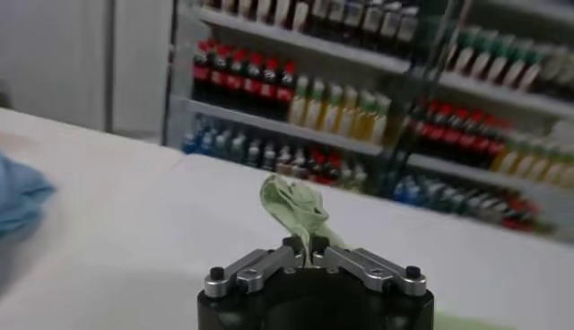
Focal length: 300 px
camera range to the spot at (134, 237):
35.6 centimeters
the spot at (243, 66) ↔ the spot at (134, 237) distance:
99.9 centimeters
the spot at (243, 66) depth value:
121.8 centimeters
camera-to-spot at (437, 184) distance:
145.1 centimeters
the spot at (524, 292) camera distance:
44.4 centimeters
camera range to the spot at (178, 23):
107.5 centimeters
the spot at (536, 306) depth from viewpoint:
42.5 centimeters
the spot at (436, 239) camera range:
51.9 centimeters
